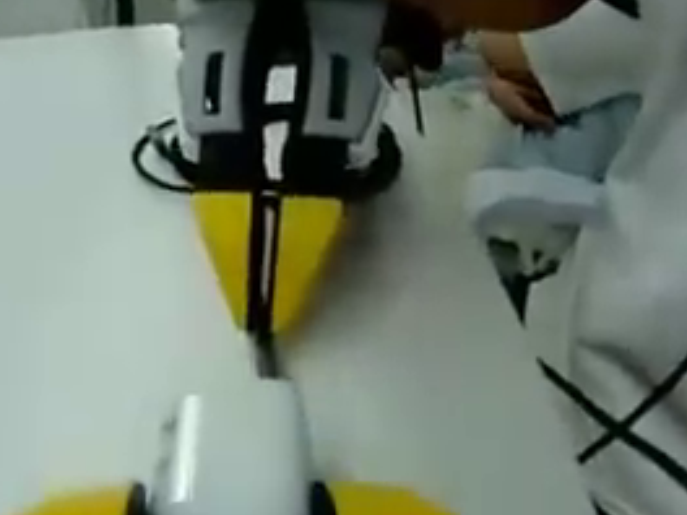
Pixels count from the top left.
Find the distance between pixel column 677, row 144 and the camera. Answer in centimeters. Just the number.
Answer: 29.5
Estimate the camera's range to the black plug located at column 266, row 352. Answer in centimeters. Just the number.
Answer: 19.4
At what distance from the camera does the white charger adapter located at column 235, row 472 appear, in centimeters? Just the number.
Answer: 10.9
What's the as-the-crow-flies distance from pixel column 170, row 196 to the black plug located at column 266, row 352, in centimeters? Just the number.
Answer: 13.9
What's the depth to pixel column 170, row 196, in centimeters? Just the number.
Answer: 29.3
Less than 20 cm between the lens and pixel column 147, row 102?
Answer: No
